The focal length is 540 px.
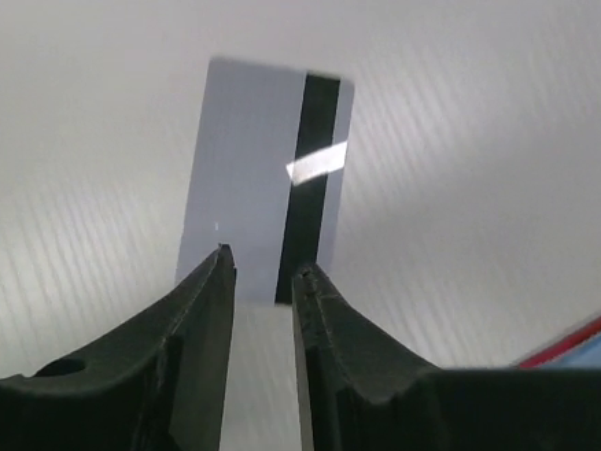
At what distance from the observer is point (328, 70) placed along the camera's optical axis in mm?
195

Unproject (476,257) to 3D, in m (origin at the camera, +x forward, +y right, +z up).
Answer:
(0.199, 0.064, -0.011)

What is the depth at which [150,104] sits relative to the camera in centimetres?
18.6

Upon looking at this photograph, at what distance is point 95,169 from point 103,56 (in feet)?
0.13

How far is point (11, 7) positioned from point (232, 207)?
0.343ft

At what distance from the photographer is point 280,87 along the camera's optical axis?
19.2 cm

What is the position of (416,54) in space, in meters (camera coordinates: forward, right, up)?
(0.199, 0.043, 0.064)

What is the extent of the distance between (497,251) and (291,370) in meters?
0.09

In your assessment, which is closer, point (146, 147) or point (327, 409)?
point (327, 409)

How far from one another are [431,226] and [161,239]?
0.317 feet

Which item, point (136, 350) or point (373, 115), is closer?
point (136, 350)

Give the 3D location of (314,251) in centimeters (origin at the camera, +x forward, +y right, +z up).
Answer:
(19.2, 0.5, -0.9)

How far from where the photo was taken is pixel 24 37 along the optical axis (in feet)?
0.59

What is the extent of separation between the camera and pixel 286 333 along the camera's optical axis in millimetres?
189

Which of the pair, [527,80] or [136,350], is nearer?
[136,350]

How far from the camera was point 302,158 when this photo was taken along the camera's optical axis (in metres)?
0.19

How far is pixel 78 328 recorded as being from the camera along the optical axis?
0.593 feet

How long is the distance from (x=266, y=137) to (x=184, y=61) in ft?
0.13

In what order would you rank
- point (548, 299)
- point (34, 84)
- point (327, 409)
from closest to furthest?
point (327, 409) → point (34, 84) → point (548, 299)

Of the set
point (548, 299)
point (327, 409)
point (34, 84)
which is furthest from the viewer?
point (548, 299)

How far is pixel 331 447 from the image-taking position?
6.8 cm

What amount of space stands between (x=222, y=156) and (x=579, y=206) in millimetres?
135

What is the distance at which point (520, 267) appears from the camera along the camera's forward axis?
201mm
